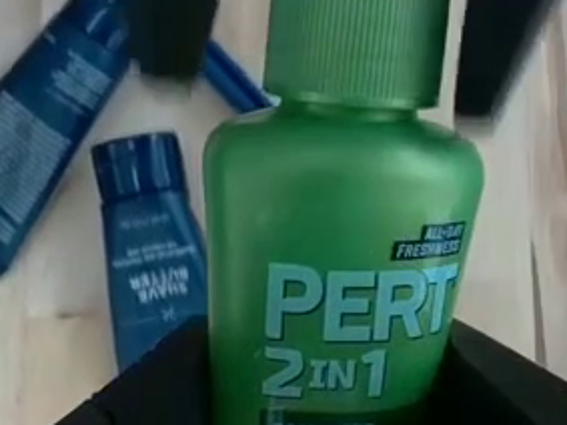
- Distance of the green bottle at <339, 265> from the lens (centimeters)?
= 8.1
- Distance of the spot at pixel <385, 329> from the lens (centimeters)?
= 8.3
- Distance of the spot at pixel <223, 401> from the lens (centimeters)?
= 8.9
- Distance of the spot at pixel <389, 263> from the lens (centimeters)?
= 8.1
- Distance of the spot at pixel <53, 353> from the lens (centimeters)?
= 21.8
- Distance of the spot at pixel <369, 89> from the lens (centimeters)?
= 8.2
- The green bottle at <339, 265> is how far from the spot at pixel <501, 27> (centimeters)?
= 3.4
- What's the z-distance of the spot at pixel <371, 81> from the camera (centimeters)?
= 8.2
